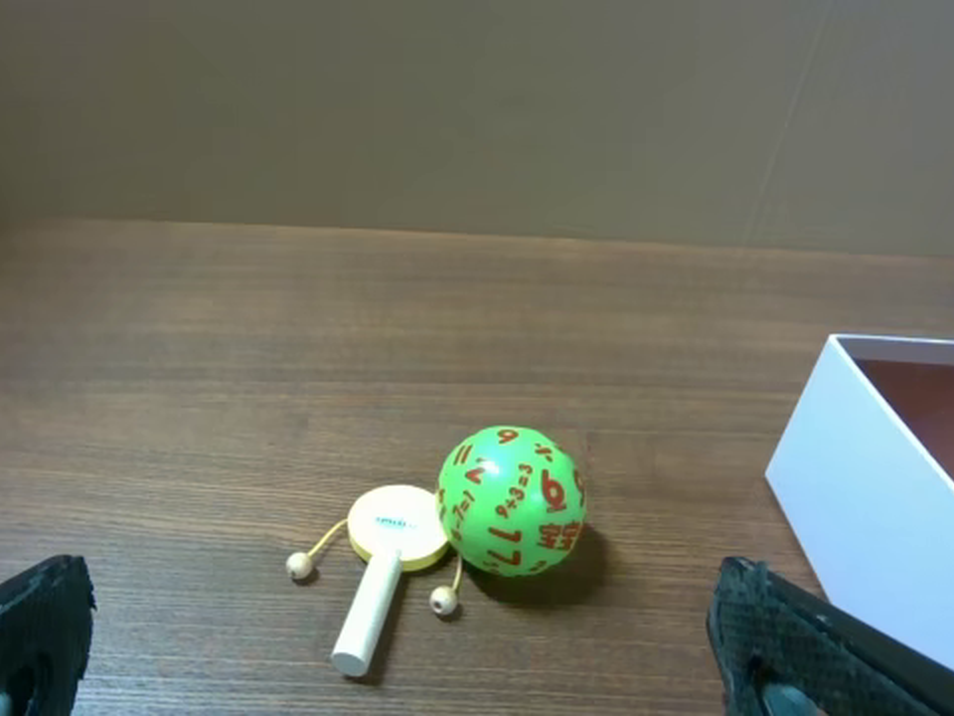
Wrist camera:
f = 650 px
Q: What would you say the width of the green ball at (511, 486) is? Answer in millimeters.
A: ~61 mm
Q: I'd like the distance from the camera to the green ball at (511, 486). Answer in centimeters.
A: ~26.2 cm
